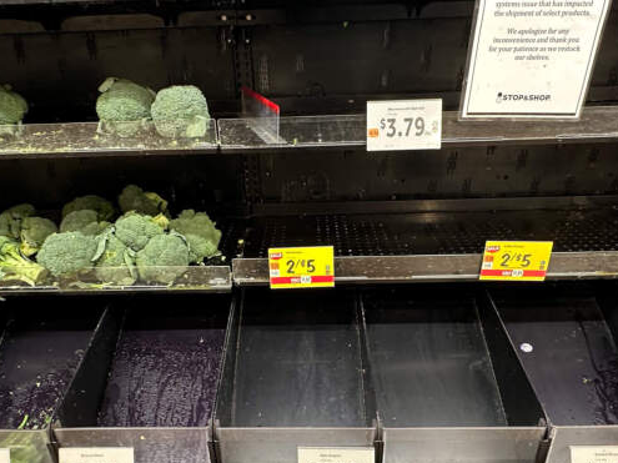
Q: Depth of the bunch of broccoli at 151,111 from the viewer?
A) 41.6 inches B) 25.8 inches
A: A
